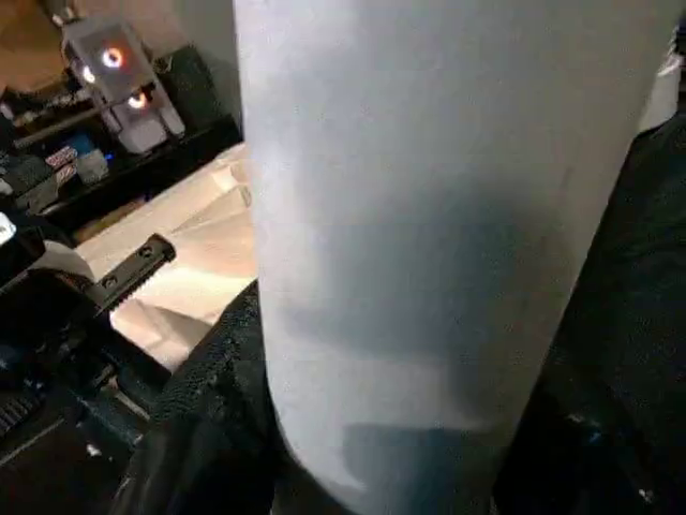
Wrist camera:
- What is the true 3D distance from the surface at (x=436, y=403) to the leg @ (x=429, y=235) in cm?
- Approximately 2.6 cm.
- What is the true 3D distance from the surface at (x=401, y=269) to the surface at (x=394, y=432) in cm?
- Approximately 2.7 cm.
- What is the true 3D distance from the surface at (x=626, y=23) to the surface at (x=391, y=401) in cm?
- Approximately 5.2 cm.
